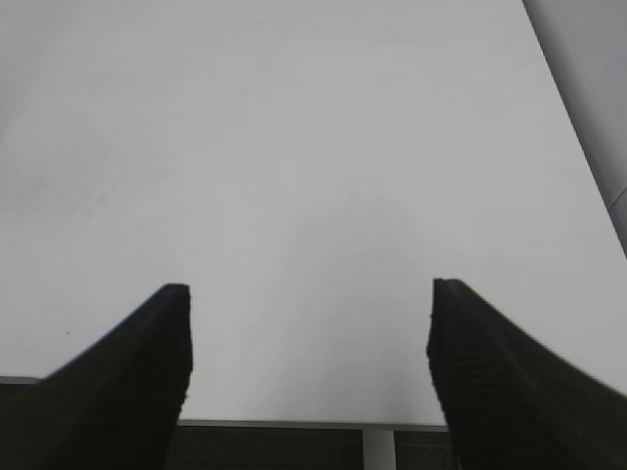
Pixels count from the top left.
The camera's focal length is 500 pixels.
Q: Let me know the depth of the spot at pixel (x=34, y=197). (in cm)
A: around 42.9 cm
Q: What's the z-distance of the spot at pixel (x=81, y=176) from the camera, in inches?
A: around 17.4 in
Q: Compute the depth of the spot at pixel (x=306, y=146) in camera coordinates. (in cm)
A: around 47.5 cm
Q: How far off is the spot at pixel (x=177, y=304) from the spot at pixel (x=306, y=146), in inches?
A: around 15.0 in
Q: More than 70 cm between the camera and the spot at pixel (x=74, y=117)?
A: no
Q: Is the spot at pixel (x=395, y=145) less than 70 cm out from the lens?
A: yes
